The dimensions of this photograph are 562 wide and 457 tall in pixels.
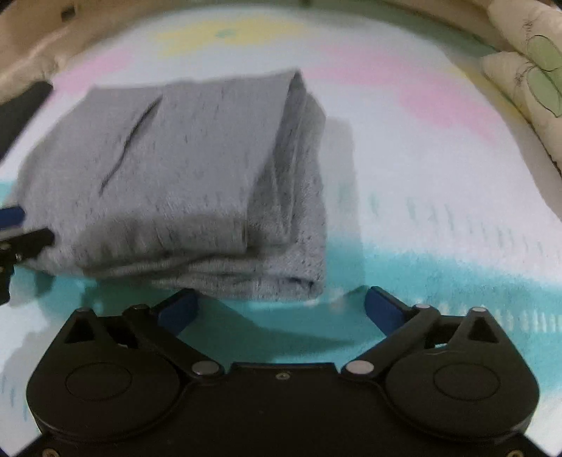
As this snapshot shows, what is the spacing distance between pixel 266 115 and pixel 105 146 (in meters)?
0.12

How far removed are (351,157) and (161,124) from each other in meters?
0.14

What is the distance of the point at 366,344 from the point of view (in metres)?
0.13

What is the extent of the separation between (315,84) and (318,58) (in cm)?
9.8

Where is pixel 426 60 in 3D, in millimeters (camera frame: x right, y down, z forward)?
(276, -350, 379)

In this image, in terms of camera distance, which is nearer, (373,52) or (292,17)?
(373,52)

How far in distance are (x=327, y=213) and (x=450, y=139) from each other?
185 mm

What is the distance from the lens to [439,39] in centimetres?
52.6

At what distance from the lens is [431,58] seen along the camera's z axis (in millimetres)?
394

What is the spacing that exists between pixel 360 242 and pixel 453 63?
57.2 centimetres

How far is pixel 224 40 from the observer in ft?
1.20

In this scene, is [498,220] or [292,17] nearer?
[498,220]

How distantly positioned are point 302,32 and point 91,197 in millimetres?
478

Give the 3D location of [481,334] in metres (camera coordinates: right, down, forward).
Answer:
(0.070, 0.035, 0.071)

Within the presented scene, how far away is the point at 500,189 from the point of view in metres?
0.20

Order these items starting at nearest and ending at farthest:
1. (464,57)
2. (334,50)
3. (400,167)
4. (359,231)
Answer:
(359,231), (400,167), (334,50), (464,57)

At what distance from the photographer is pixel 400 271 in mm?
149

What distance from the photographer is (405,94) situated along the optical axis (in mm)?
276

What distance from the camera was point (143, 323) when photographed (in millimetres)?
77

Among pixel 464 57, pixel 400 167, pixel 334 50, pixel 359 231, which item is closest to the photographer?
pixel 359 231

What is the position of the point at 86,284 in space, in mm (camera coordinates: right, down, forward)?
(-133, 31, 135)

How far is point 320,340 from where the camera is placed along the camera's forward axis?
0.422 ft

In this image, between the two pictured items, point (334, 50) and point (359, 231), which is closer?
point (359, 231)
